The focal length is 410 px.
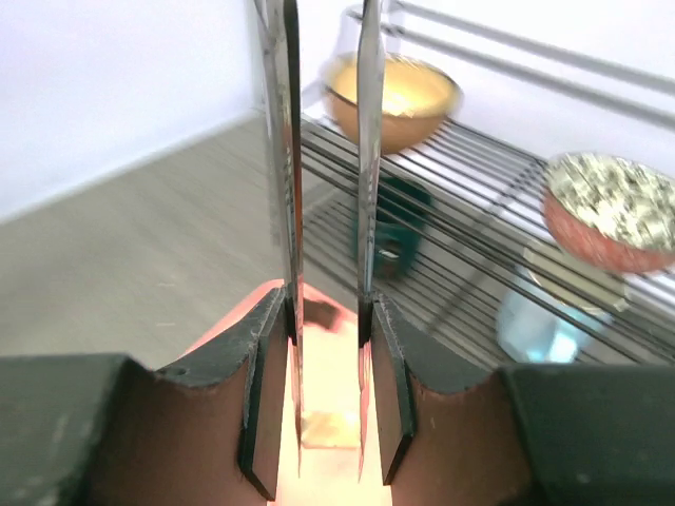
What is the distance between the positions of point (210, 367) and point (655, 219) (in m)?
0.378

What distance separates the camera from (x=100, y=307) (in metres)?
0.449

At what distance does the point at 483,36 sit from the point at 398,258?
30.5 cm

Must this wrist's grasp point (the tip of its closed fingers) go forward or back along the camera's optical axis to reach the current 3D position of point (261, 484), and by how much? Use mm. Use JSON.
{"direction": "back", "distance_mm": 55}

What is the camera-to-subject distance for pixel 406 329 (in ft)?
0.348

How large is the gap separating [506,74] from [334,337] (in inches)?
15.10

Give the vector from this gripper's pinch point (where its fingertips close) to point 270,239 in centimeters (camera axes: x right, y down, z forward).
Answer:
(-8.6, -3.4, 38.6)

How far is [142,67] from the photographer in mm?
633

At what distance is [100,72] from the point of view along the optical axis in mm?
592

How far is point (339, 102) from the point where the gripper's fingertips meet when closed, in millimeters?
273

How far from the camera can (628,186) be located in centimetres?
34.0

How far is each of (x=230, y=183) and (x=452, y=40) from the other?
36.4cm

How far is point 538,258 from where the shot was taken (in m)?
0.346

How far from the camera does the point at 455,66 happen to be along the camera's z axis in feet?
1.802

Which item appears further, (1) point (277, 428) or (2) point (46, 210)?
(2) point (46, 210)

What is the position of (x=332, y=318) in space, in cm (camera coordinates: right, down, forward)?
(-0.7, 6.9, 43.2)

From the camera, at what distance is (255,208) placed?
577mm

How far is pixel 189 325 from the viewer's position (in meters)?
0.439

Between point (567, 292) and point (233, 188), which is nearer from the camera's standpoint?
point (567, 292)

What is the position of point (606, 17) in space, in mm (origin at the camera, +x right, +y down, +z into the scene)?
(272, -239, 415)

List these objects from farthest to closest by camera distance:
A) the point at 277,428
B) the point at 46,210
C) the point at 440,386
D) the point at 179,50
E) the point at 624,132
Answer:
1. the point at 179,50
2. the point at 46,210
3. the point at 624,132
4. the point at 277,428
5. the point at 440,386

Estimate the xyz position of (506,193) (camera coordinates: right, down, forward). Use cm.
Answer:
(23.7, -8.3, 58.1)

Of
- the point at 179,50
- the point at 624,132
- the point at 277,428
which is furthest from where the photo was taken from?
the point at 179,50

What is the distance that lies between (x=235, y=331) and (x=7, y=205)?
0.677 m

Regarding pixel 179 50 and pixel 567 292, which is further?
pixel 179 50

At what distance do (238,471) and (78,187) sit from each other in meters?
0.649

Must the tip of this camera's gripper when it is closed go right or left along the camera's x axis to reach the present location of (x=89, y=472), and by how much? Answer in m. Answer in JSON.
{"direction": "left", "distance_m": 0.019}
